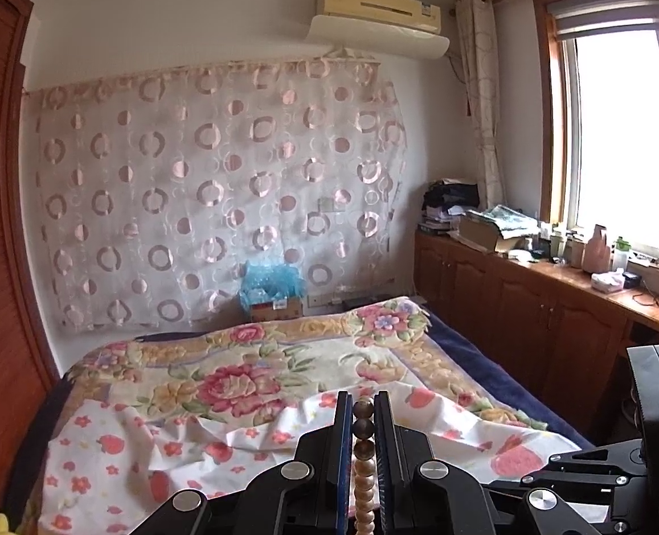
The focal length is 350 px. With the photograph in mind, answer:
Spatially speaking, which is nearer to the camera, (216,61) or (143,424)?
(143,424)

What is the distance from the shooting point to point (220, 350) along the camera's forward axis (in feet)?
4.083

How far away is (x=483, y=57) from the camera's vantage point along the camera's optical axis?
175.3 cm

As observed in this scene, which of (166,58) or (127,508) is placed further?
(166,58)

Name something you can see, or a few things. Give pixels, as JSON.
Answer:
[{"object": "pearl necklace", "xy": [361, 520]}]

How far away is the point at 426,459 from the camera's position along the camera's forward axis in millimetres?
78

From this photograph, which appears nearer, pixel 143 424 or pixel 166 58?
pixel 143 424

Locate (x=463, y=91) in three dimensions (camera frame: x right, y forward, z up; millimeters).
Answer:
(909, 2160, 1293)

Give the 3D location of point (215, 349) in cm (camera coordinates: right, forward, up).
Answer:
(-43.8, 125.2, -29.9)

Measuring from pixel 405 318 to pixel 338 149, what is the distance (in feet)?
3.692

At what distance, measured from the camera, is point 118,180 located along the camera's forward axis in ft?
5.429

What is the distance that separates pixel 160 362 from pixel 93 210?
110.1cm

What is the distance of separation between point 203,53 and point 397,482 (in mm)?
2176

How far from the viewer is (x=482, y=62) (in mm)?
1764

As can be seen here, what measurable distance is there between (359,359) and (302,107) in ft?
4.806

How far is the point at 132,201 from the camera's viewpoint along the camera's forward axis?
67.47 inches

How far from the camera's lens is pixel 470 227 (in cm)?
181.7

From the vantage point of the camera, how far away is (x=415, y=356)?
3.862 ft
